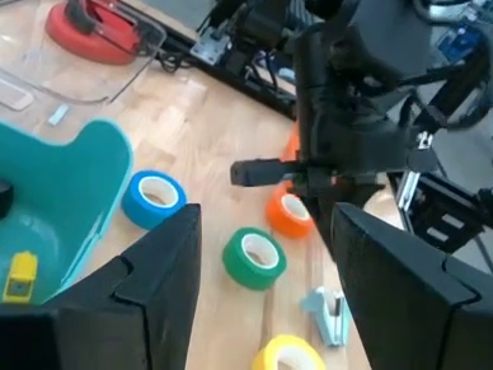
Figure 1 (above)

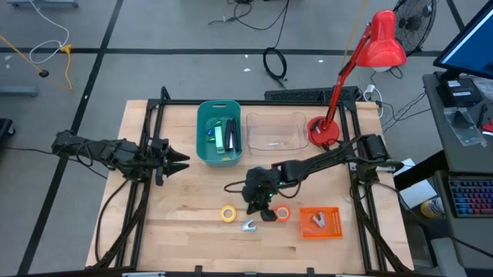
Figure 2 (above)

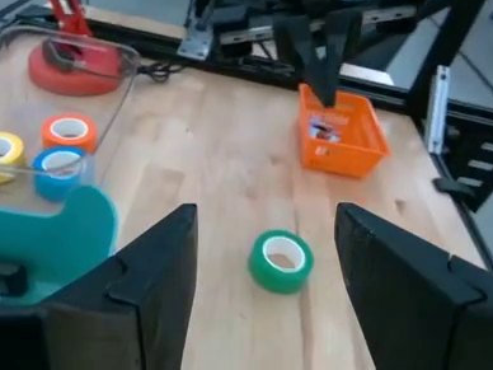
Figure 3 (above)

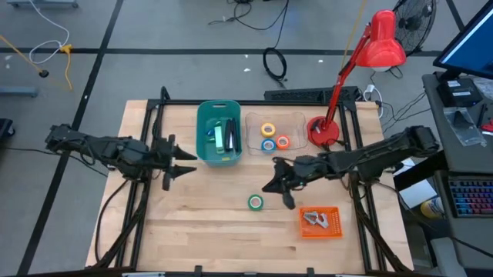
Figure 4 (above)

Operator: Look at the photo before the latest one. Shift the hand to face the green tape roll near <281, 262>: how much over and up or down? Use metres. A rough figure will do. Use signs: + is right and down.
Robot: +0.04, +0.19
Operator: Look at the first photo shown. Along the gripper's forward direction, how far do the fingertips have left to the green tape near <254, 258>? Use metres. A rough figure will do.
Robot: 0.25
